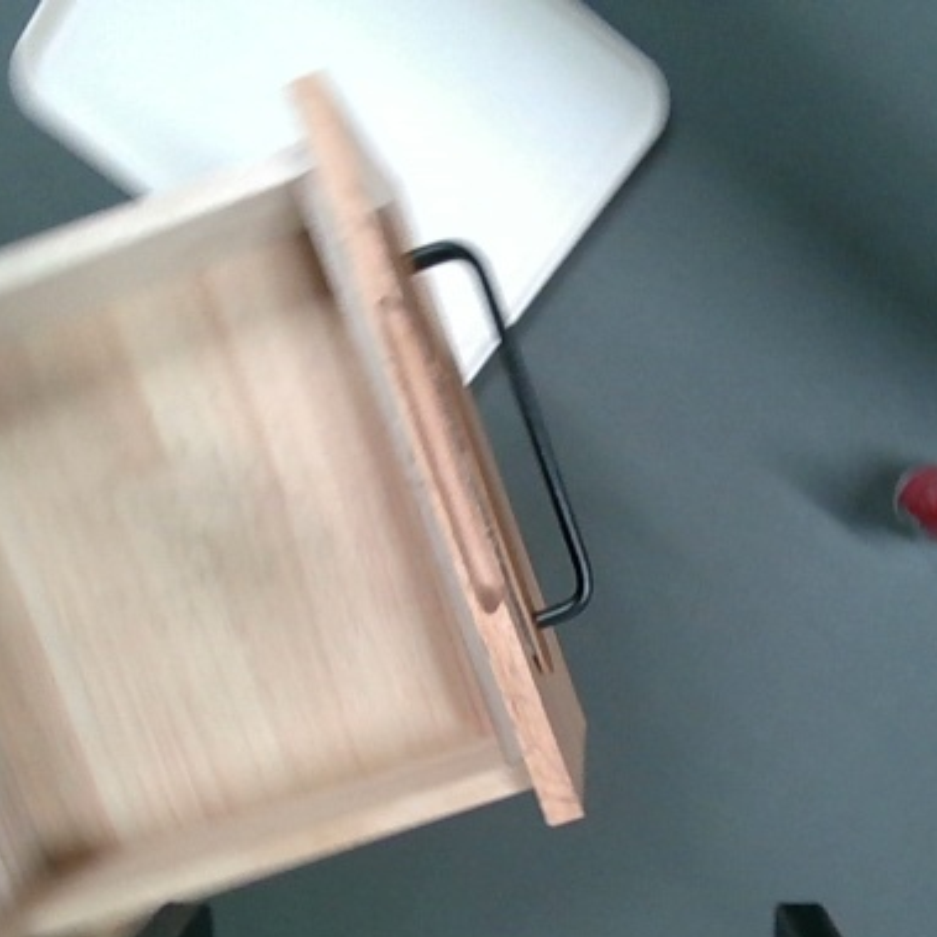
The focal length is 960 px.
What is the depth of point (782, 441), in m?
0.649
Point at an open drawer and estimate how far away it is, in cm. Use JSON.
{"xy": [164, 644], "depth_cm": 48.3}
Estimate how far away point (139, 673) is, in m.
0.486
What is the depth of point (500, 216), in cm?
63.6
